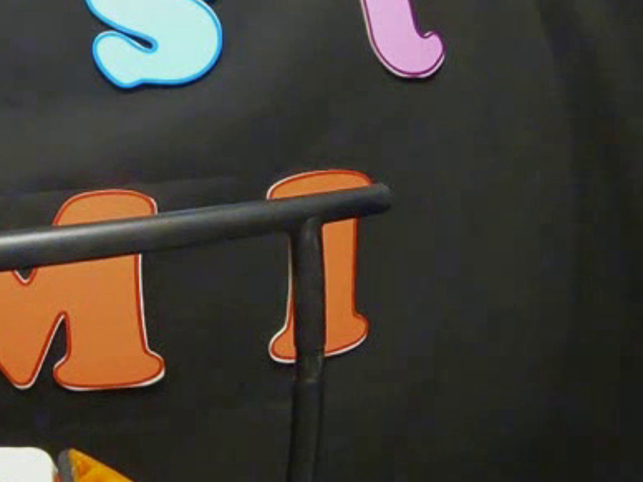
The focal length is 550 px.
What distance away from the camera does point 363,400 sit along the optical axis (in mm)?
894

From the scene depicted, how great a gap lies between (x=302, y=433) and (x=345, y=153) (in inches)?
22.38

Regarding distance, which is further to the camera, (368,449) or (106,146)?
(368,449)

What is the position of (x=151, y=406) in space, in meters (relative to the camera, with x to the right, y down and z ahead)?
(-0.231, 0.284, 0.734)

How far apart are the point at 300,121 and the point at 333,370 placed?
43.9 centimetres

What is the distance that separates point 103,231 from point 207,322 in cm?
54.5

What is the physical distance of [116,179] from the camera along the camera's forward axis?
67.1cm

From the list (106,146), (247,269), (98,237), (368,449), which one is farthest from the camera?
(368,449)

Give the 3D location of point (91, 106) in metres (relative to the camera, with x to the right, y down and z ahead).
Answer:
(-0.309, -0.214, 0.661)

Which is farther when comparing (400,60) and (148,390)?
(400,60)

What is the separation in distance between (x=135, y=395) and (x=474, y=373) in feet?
2.143

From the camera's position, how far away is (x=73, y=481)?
0.122 meters

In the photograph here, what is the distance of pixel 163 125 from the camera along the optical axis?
697 millimetres

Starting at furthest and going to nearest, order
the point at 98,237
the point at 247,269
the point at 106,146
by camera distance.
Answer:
the point at 247,269 → the point at 106,146 → the point at 98,237

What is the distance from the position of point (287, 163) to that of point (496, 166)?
0.438 metres

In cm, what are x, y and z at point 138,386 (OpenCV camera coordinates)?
(-25.0, 24.6, 72.0)

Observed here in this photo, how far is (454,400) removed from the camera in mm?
993

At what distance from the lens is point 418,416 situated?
0.960 metres

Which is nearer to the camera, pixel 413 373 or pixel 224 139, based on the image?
pixel 224 139

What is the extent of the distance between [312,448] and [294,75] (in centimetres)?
61.6

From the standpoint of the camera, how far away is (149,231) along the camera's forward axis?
24.1 cm

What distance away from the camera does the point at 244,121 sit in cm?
74.6

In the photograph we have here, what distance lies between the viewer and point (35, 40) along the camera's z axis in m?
0.618
